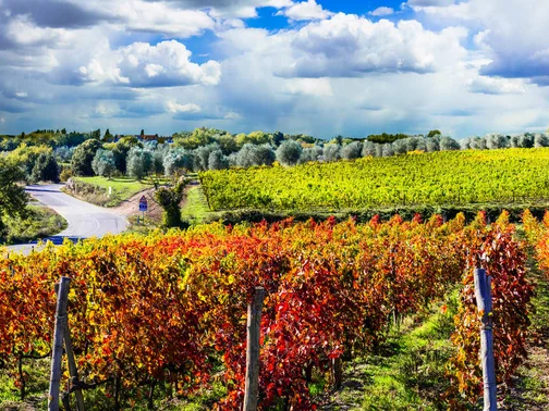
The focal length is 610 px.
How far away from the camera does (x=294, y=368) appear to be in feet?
23.8

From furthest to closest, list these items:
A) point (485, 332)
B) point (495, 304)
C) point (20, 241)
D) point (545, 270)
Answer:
point (20, 241)
point (545, 270)
point (495, 304)
point (485, 332)

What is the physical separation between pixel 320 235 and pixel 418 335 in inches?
291

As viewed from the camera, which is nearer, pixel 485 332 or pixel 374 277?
pixel 485 332

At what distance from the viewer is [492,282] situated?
8.98 meters

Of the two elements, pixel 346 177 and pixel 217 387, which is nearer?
pixel 217 387

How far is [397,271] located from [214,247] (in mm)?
4341

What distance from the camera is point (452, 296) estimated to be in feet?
57.4

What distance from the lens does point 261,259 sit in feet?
38.5

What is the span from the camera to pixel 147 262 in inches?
421

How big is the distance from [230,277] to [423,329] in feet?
20.3

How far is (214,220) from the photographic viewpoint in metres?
41.5

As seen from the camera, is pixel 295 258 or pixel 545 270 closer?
pixel 295 258

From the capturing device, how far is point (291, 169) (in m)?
71.4

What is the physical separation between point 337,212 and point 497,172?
2761cm

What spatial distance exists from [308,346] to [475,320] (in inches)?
89.6

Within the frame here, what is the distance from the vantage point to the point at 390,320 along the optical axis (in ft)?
45.9

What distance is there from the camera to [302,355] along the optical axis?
23.9 ft

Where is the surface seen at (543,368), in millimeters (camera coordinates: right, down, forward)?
(4580, 2780, 10498)

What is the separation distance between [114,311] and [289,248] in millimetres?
5160

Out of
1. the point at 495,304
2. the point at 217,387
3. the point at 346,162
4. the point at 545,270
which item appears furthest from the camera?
the point at 346,162

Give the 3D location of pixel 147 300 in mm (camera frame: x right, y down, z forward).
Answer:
(-1923, 1444, 9122)

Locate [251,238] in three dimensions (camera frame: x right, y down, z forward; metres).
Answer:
(-0.69, 0.97, 17.67)
